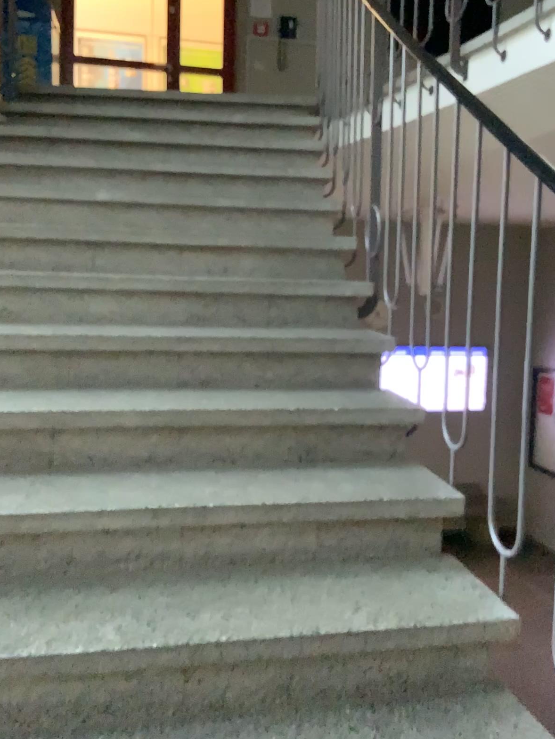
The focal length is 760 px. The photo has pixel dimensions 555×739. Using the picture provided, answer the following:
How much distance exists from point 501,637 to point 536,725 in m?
0.17

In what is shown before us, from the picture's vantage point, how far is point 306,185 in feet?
11.1

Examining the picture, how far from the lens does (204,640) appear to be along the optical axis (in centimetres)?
141

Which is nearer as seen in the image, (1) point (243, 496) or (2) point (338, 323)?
(1) point (243, 496)

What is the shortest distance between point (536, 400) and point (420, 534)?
1.61 ft

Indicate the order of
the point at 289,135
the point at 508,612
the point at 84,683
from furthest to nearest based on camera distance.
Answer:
the point at 289,135 → the point at 508,612 → the point at 84,683

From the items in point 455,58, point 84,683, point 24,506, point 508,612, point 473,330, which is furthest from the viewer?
point 455,58

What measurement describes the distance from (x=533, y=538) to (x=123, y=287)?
158cm

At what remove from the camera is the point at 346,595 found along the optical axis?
161 centimetres

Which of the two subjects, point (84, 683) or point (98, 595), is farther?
point (98, 595)

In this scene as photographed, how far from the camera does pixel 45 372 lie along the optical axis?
2.17 meters

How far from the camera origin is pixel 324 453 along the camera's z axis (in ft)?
6.61

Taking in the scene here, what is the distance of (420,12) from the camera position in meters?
3.39

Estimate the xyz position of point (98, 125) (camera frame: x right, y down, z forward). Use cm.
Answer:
(-90, -123, 382)

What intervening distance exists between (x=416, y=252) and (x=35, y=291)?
124 centimetres

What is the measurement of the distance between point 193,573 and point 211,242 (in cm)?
156

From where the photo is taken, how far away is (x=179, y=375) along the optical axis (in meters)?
2.21

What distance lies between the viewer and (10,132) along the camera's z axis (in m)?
3.68

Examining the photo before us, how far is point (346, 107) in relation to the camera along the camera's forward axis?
2.87 m

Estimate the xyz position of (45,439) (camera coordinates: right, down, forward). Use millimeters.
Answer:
(-571, 173, 1894)

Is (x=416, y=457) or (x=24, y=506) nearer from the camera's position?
(x=24, y=506)

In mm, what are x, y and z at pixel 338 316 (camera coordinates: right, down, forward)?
(207, -181, 2564)

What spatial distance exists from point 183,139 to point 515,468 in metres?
2.74
